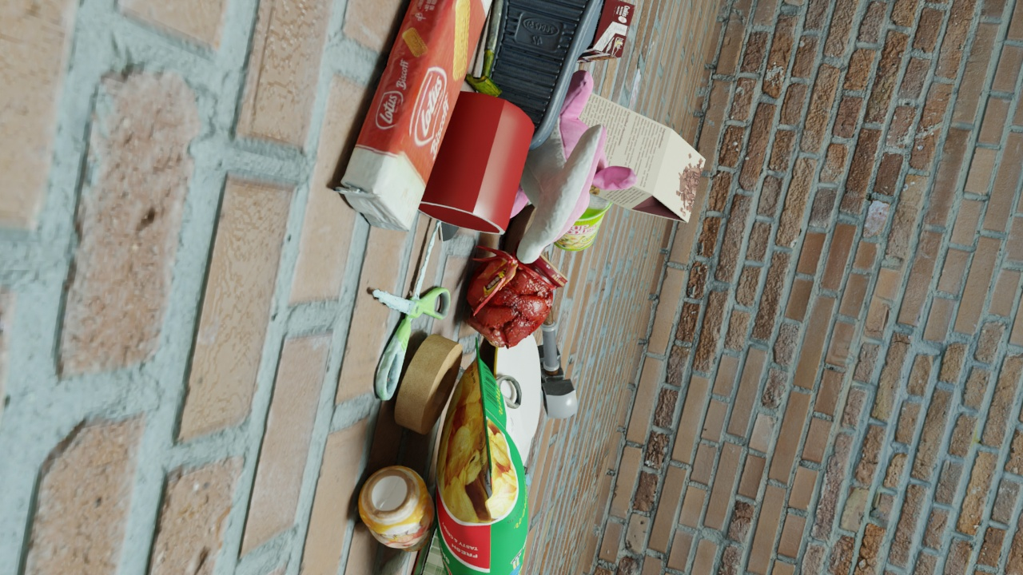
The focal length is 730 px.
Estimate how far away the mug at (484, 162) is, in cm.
63.7
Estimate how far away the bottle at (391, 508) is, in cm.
68.5
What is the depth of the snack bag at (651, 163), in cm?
94.5
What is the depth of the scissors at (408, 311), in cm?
66.1
